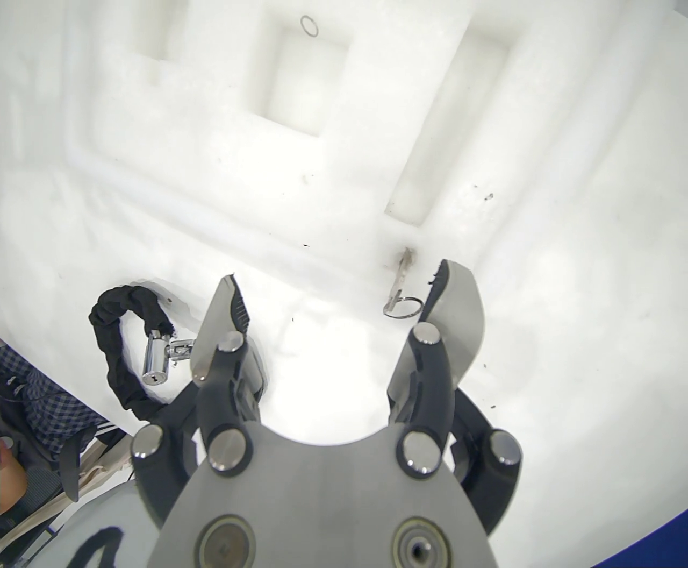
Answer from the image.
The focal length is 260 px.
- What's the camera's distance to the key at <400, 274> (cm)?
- 14.2 cm
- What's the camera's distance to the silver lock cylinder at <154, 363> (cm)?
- 20.1 cm
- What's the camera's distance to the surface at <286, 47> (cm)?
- 12.3 cm
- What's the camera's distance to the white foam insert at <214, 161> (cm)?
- 15.2 cm
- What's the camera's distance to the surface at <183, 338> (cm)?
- 26.3 cm
